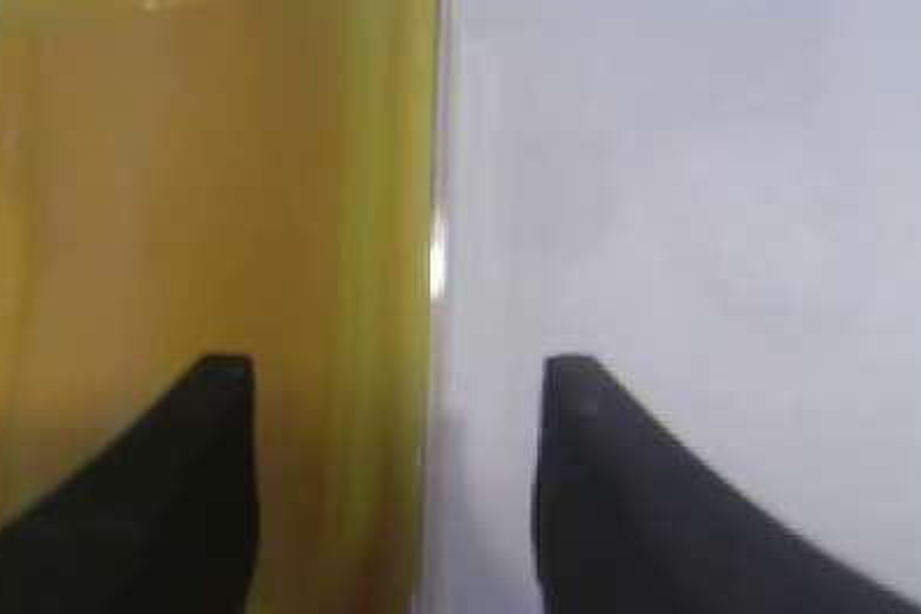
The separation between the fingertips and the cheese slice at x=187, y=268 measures 4.6 centimeters.
